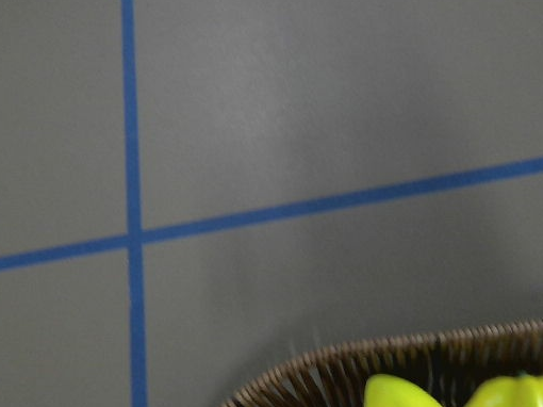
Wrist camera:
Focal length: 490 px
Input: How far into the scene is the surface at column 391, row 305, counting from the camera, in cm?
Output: Roughly 29.1cm from the viewpoint.
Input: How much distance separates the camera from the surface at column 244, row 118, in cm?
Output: It's 34.4cm away.
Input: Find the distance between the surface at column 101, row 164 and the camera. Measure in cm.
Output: That's 35.0cm.
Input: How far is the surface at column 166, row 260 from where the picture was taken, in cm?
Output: Estimated at 32.1cm.
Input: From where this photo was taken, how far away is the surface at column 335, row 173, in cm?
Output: Estimated at 32.2cm.
